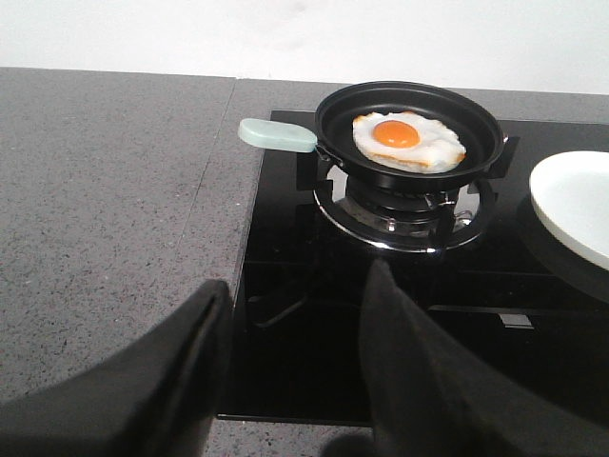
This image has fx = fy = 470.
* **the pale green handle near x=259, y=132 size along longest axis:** 0.06 metres.
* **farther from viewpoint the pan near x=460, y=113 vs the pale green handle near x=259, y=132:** The pan.
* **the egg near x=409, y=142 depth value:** 0.41 metres.
